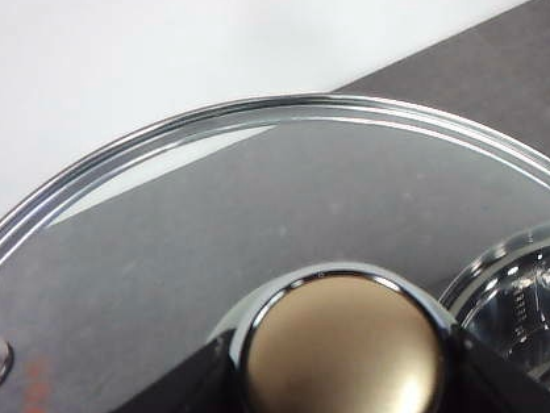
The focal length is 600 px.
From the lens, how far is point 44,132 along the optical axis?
76.8 centimetres

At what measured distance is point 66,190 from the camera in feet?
0.641

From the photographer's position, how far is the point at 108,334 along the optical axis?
676mm

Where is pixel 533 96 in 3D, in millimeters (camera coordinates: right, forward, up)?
(294, 659, 126)

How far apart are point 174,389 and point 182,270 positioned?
23.84 inches

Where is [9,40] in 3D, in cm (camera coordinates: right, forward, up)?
(-28.1, 68.6, 17.8)

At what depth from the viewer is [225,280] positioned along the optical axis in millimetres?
661

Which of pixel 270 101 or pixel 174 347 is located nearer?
pixel 270 101

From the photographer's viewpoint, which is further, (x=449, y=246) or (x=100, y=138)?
(x=100, y=138)

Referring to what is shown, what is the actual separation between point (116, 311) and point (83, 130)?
0.233m

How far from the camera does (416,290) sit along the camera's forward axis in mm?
116

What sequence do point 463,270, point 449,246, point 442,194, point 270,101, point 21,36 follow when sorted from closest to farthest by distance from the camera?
point 270,101, point 463,270, point 449,246, point 442,194, point 21,36

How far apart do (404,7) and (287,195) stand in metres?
0.282

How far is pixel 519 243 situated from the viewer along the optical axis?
0.381 metres

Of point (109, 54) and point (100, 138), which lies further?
point (100, 138)

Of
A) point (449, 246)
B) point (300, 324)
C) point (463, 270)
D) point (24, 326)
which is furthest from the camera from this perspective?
point (24, 326)

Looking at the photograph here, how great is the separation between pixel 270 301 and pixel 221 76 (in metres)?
0.676

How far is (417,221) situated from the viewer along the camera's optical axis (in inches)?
23.78

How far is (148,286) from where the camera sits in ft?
2.308

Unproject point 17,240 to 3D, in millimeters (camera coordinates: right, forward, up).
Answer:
(-78, 195, -11)

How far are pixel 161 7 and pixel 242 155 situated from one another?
205mm

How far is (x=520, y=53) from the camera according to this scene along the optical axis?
0.716 metres

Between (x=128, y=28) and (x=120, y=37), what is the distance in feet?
0.047
